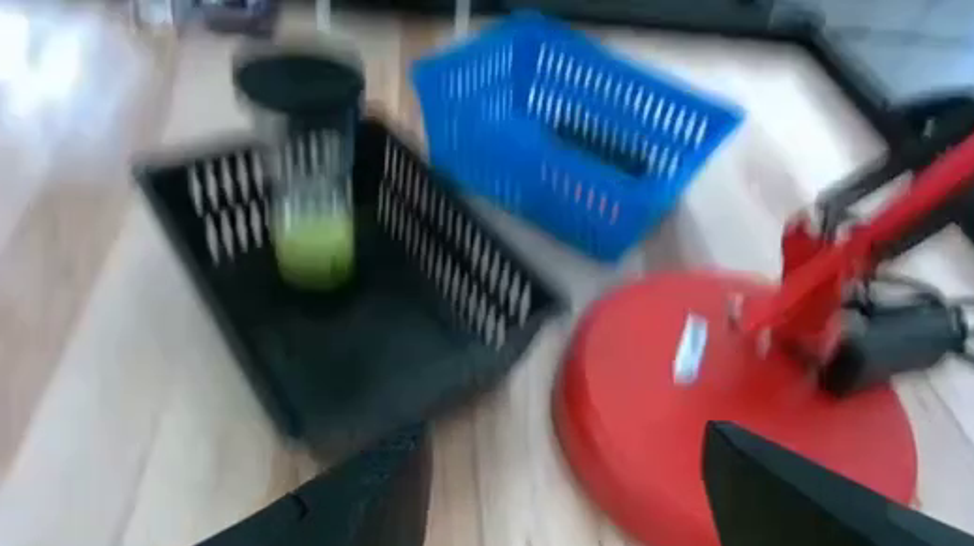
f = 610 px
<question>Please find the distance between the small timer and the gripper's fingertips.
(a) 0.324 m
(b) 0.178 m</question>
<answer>b</answer>
